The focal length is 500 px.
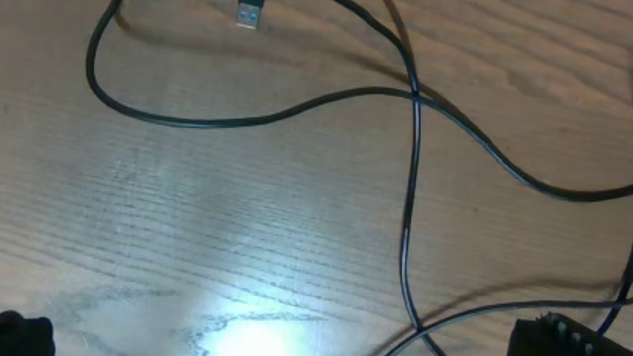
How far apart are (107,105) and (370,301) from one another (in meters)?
0.221

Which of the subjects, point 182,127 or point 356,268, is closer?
point 182,127

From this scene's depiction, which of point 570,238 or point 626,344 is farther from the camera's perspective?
point 626,344

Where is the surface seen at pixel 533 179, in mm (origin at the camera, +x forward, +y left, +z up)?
(344, -145, -1)

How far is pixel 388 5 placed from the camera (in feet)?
1.006

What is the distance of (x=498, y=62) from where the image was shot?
0.322 metres

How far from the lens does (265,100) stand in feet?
1.030

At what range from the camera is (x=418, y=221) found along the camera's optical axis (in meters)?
0.345

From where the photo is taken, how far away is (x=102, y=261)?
0.332 meters

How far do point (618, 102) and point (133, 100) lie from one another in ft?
1.027

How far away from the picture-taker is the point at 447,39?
1.035 feet

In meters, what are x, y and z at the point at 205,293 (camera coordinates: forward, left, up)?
(0.345, 0.077, -0.080)

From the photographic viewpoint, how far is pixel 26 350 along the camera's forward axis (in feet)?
0.295

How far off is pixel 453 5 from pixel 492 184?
12.0cm

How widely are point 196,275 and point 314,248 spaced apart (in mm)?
83

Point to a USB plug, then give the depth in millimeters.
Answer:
(248, 2), 296 millimeters

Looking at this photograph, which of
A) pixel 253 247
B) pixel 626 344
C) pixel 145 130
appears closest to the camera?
pixel 145 130

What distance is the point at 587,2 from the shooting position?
31.8 centimetres
